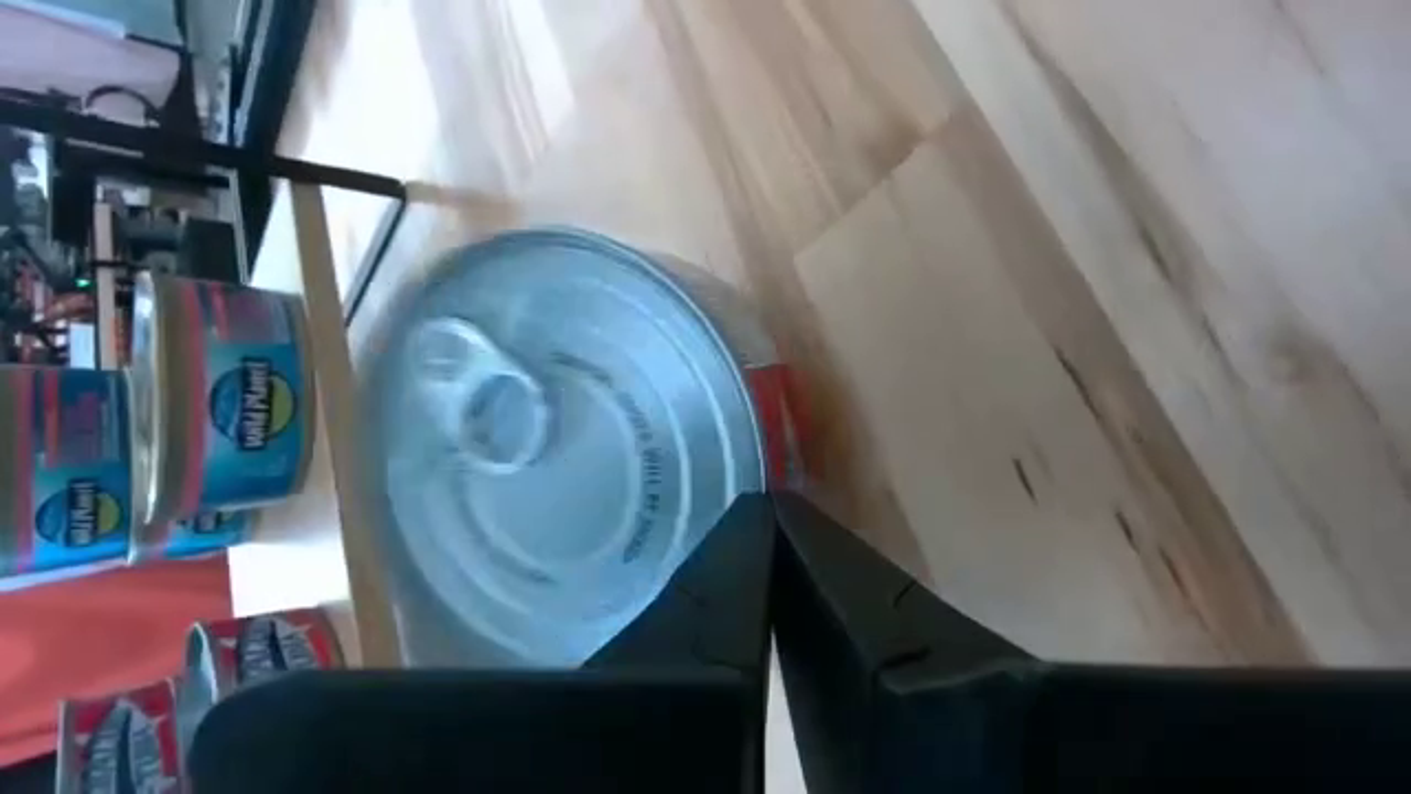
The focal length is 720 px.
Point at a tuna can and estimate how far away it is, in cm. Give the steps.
Location: (67, 442)
Edges: (67, 369), (67, 565)
Span in the image = 565 - 369 = 196 px
Actual span ≈ 7.6 cm
Depth = focal length × actual span / span in the image = 720 × 7.6 / 196 = 27.9 cm
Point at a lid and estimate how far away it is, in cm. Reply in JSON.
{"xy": [565, 440], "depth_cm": 12.5}
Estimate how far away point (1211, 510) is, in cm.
9.1
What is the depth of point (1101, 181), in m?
0.10
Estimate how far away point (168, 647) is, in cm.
354.6
